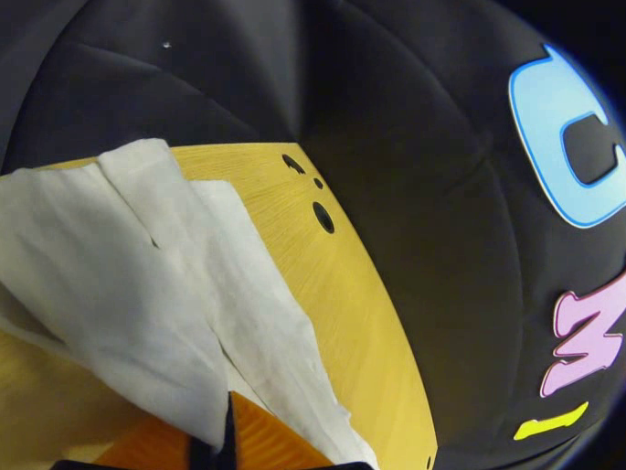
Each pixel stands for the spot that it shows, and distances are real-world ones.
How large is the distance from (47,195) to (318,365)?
22.3cm

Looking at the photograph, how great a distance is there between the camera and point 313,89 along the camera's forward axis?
0.506 meters

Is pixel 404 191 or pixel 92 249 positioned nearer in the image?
pixel 92 249

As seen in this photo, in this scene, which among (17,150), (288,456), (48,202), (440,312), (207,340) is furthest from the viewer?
(440,312)

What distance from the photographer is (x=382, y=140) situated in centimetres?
49.3

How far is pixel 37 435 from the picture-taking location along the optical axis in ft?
0.157

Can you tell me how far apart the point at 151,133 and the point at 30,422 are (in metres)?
0.538

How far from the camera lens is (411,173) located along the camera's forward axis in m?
0.491

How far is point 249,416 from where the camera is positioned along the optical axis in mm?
98

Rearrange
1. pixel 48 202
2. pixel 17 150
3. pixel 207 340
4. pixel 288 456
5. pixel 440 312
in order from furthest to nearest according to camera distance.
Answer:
pixel 440 312 > pixel 17 150 > pixel 207 340 > pixel 48 202 > pixel 288 456

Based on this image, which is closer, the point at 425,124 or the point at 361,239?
the point at 425,124

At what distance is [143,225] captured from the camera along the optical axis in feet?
0.466

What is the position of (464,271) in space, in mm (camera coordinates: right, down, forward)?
(298, 64, 505)

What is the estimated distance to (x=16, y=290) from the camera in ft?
0.217

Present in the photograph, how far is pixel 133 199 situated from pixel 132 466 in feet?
0.489

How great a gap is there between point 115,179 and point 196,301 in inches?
3.65

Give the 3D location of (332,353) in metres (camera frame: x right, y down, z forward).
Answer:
(0.027, 0.136, 0.282)

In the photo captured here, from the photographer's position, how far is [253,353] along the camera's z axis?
16.5 cm

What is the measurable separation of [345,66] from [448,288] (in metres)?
0.495

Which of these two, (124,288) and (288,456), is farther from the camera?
(124,288)

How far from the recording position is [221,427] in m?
0.087

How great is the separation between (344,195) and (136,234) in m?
0.490

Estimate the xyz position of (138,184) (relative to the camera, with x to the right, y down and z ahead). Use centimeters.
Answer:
(-9.9, -3.7, 14.7)
